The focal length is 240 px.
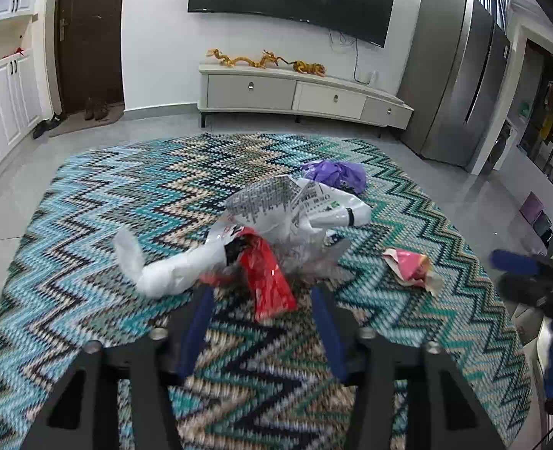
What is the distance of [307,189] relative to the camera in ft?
0.578

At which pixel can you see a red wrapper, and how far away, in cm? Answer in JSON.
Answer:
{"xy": [269, 279], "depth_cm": 14.9}

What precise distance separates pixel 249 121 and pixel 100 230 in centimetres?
158.9

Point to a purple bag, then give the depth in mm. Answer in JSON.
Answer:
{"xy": [338, 173], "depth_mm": 255}

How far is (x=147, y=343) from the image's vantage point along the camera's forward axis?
0.212ft

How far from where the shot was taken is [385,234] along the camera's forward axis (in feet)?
0.827

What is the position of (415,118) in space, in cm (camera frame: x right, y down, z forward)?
(130.2, -97.7, 174.6)

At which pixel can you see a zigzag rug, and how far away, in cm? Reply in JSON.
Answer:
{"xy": [75, 237], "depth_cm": 17.6}

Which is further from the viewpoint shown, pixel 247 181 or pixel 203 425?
pixel 247 181

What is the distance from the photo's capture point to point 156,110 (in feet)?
4.855

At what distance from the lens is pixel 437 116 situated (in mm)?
1516

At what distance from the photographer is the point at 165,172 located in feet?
0.888

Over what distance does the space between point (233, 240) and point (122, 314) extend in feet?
0.348

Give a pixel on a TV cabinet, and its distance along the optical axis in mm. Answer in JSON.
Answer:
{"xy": [305, 95], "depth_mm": 1464}

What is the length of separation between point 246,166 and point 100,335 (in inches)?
10.02

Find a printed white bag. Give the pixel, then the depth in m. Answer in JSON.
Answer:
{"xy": [305, 206], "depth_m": 0.179}

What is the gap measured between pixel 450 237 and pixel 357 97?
5.498 ft

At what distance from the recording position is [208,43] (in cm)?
122.5

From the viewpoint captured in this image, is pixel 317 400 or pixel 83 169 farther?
pixel 83 169

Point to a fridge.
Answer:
(458, 83)

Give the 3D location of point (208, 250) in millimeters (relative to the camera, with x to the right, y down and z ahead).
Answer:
(-50, 19, 168)

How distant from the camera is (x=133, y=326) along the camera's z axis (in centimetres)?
13.8

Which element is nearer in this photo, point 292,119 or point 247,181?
point 247,181
